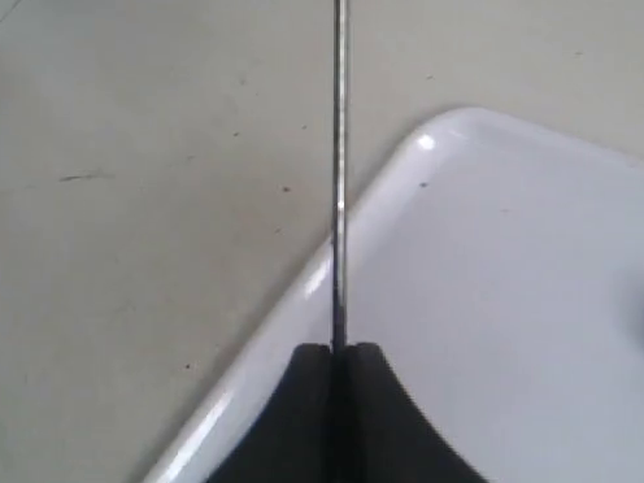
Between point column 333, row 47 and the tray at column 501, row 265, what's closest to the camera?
the tray at column 501, row 265
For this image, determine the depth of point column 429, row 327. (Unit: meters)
0.248 m
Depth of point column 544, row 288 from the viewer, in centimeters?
23.1 cm
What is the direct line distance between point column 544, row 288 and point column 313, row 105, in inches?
6.6 in
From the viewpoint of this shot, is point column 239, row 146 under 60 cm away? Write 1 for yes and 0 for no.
1
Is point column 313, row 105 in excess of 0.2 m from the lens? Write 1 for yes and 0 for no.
1
